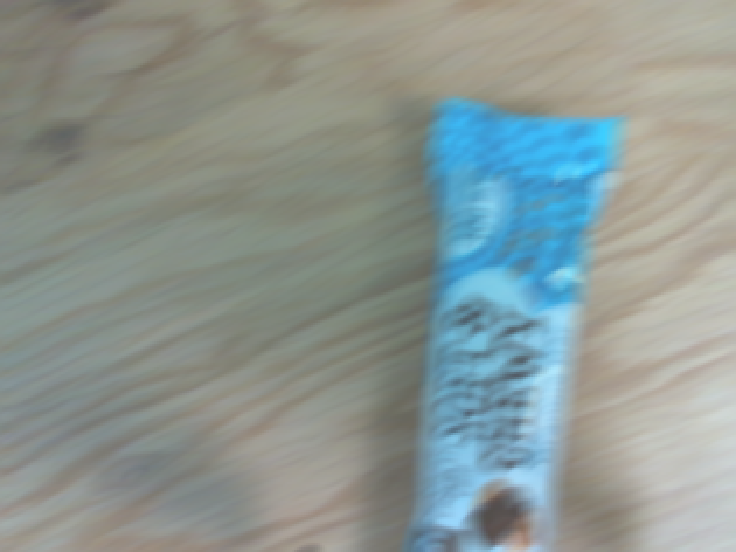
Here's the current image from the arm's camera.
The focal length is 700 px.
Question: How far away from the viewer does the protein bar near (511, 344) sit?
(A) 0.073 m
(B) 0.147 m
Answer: (B)

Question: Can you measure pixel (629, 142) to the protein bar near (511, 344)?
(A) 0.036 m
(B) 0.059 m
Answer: (B)

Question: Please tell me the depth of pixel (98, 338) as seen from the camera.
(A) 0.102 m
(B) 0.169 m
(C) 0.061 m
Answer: (B)

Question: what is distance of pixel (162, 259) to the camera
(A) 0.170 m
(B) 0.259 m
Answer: (A)

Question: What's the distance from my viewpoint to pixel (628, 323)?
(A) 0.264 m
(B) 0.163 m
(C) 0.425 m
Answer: (B)

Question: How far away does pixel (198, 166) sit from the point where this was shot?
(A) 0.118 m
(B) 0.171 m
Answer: (B)

